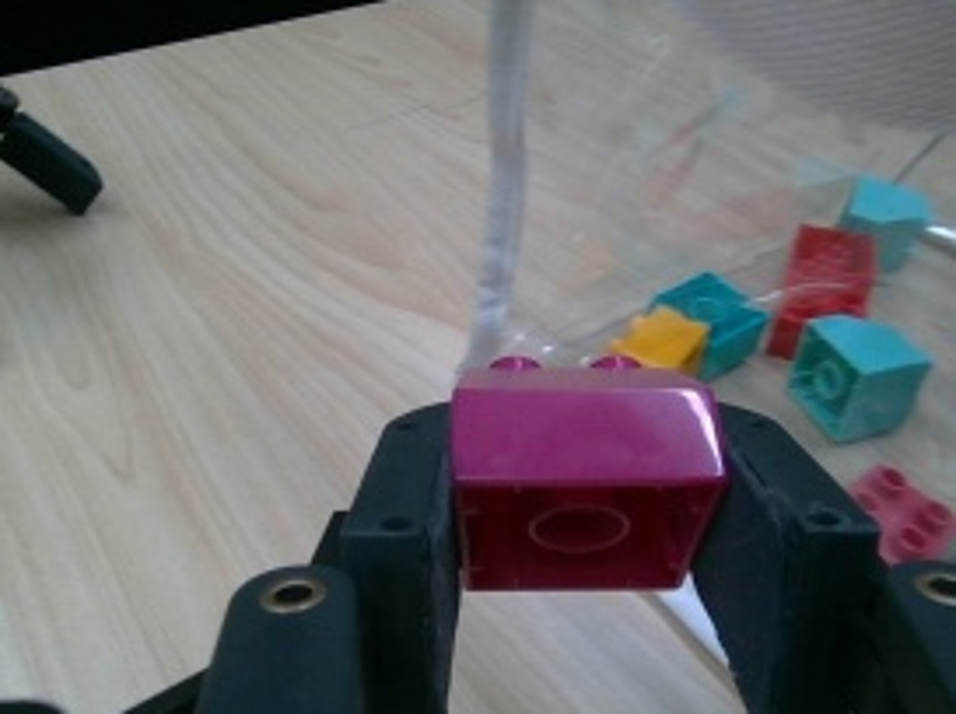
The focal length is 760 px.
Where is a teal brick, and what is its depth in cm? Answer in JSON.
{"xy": [887, 211], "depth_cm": 31.5}
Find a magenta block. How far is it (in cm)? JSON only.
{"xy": [590, 463], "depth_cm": 8.9}
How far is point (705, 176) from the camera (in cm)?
39.0
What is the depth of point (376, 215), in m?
0.350
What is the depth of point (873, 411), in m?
0.259
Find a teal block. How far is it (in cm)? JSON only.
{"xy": [856, 376], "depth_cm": 24.9}
